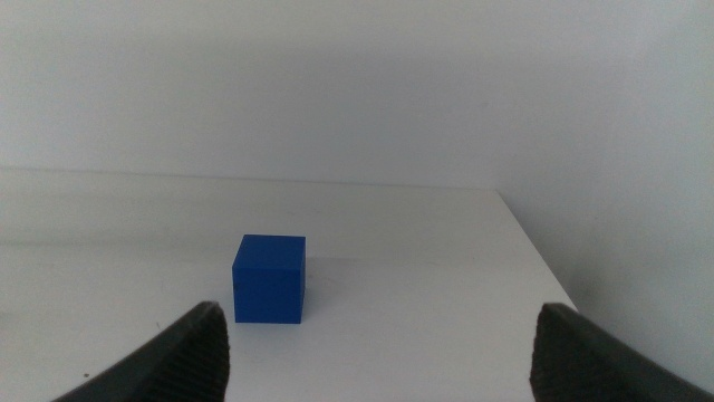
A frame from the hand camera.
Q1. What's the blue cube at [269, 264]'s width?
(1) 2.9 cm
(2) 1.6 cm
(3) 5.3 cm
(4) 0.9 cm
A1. (3) 5.3 cm

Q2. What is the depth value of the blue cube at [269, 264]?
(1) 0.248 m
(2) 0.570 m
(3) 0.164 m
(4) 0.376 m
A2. (4) 0.376 m

